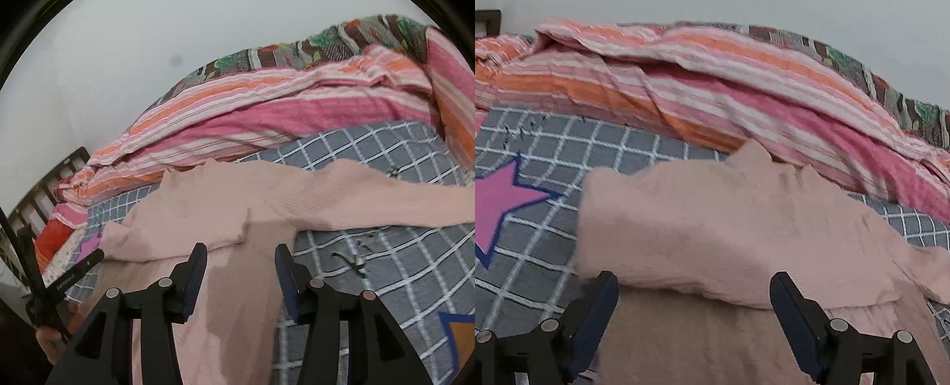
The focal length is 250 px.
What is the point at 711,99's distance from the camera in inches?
13.39

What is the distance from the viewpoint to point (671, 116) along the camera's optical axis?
343 mm

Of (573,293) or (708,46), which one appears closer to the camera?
(573,293)

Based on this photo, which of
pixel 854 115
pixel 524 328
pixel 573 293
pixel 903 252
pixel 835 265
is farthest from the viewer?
pixel 854 115

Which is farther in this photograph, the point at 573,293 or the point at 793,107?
the point at 793,107

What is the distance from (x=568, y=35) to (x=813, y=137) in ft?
1.427

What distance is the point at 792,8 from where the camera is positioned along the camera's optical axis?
0.453 meters

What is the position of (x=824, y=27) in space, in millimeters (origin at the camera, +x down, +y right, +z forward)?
(-397, 273, 458)

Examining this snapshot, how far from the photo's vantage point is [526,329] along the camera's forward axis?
0.106m

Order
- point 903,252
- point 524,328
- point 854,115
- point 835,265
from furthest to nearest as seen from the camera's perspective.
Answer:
point 854,115, point 903,252, point 835,265, point 524,328

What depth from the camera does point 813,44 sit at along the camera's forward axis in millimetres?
446

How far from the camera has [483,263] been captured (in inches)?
5.06

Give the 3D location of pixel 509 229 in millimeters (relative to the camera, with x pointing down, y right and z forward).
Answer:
(30, -182, 168)

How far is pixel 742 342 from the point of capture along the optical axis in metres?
0.144

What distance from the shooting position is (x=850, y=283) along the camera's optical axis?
0.705 feet

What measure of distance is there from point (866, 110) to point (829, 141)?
11.0 centimetres

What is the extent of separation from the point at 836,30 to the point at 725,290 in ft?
2.041

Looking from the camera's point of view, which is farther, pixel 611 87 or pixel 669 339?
pixel 611 87

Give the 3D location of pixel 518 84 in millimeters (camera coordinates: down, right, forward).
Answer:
(-207, -344, 322)

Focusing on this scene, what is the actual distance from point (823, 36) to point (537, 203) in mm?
641

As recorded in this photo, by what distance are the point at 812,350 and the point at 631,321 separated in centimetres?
11.4

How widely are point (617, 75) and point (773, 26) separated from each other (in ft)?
1.236

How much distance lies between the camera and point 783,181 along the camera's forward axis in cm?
33.2
